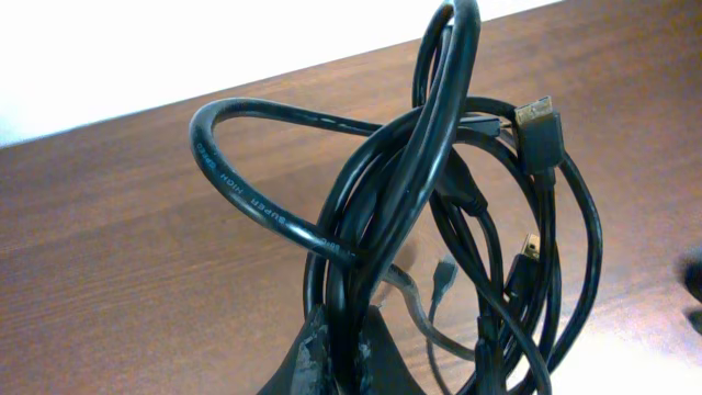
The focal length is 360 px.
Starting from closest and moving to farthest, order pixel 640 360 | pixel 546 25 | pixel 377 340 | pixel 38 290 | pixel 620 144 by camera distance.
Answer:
1. pixel 377 340
2. pixel 640 360
3. pixel 38 290
4. pixel 620 144
5. pixel 546 25

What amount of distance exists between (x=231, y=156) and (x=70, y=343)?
280 mm

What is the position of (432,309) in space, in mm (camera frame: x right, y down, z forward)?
(90, 126, 399)

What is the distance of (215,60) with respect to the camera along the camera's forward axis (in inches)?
17.74

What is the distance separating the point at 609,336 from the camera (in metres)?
0.39

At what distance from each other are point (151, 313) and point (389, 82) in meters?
0.42

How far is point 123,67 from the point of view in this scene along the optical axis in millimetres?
419

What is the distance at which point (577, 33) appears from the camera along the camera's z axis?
1.704 ft

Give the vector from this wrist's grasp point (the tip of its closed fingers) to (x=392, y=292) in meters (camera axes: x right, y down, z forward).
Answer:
(0.047, 0.074, 0.312)

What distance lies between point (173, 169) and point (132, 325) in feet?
0.63

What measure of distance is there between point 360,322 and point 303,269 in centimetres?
34.3

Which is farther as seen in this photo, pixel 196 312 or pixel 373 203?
pixel 196 312

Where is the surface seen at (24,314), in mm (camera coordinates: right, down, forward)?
(-379, 135, 409)

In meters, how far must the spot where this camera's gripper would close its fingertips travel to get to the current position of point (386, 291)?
0.32

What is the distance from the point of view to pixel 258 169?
46.1 cm

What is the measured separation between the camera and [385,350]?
6.8 cm

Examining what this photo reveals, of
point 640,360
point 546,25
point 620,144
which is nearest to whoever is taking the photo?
point 640,360

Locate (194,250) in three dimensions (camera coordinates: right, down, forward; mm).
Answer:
(-190, 64, 429)

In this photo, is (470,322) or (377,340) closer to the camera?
(377,340)

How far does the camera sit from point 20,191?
458 mm

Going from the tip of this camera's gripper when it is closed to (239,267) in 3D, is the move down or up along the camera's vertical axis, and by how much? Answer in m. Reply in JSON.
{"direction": "down", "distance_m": 0.048}

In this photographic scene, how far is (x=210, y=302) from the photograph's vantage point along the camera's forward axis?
0.41 meters

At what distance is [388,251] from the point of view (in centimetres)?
8.4

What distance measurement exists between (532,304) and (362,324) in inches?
4.23

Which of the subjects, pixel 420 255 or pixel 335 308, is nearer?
pixel 335 308

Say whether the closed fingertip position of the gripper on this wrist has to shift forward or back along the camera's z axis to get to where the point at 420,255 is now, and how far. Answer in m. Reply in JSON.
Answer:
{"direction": "forward", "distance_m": 0.326}

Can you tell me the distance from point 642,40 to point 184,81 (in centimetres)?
65.0
